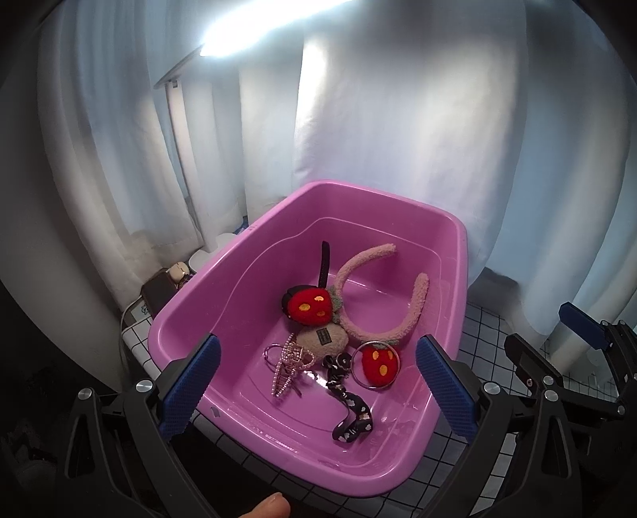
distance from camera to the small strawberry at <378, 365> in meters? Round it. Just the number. 0.31
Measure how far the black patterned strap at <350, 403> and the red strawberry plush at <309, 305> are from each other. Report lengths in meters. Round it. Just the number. 0.15
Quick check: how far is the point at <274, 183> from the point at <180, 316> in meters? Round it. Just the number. 0.38
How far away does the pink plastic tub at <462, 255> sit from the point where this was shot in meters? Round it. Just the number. 0.25
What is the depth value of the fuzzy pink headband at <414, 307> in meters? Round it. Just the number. 0.35
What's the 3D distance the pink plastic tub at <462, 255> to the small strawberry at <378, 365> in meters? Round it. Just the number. 0.18
